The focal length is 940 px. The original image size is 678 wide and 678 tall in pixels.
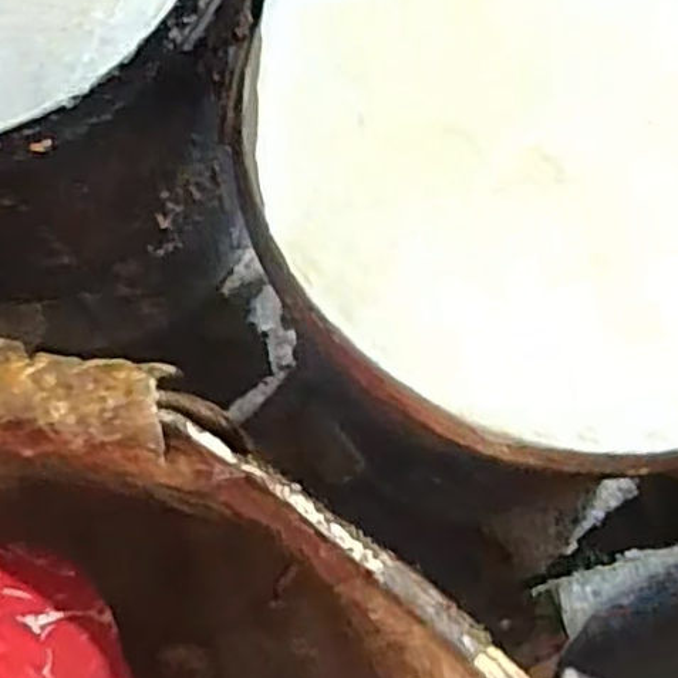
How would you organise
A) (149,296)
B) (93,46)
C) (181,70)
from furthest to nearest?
(149,296)
(181,70)
(93,46)

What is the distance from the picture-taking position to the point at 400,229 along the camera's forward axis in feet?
1.62

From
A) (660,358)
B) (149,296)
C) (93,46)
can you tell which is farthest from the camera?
(149,296)

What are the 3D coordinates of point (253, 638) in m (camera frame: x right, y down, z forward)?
(-0.111, 0.393, 1.230)

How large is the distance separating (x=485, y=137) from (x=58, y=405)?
0.29m

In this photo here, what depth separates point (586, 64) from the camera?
51.9 cm

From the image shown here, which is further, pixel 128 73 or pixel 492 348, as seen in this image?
pixel 128 73

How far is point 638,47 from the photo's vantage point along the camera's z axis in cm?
51.9

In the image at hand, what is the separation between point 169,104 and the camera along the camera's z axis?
2.079ft

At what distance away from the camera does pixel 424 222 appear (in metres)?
0.49

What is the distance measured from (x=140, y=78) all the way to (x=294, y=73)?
0.351 ft

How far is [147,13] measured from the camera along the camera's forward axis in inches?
21.66

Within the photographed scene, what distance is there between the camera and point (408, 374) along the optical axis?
0.48 m

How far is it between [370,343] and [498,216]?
9.8cm

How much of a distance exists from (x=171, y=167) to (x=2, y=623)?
34.1 cm

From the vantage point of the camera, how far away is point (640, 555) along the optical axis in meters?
0.95

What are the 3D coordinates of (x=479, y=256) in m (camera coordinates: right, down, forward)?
(0.074, -0.044, 0.492)

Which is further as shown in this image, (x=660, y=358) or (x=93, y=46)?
(x=93, y=46)

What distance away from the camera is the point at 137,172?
2.200 ft

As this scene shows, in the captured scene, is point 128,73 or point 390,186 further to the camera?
point 128,73

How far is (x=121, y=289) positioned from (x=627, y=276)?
18.43 inches

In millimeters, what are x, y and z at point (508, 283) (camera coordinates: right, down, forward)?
(89, -29, 491)
